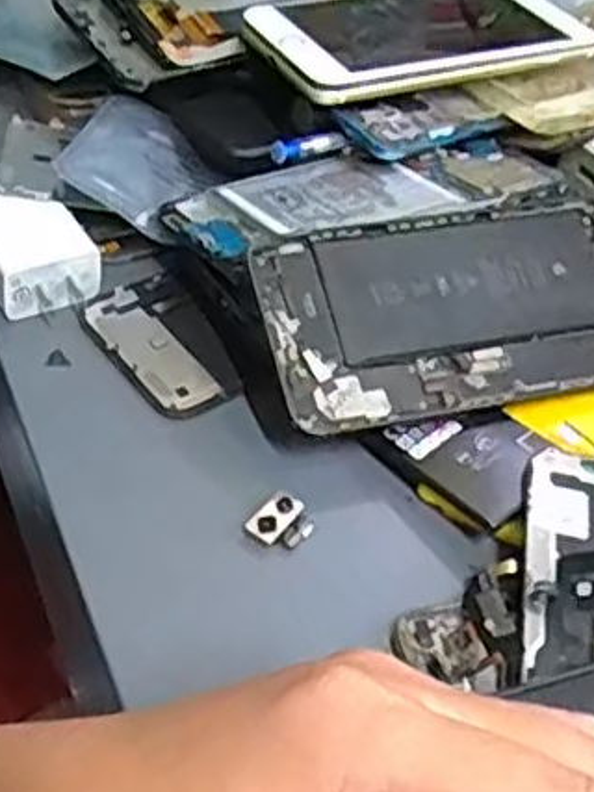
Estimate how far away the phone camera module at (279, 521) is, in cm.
34.6
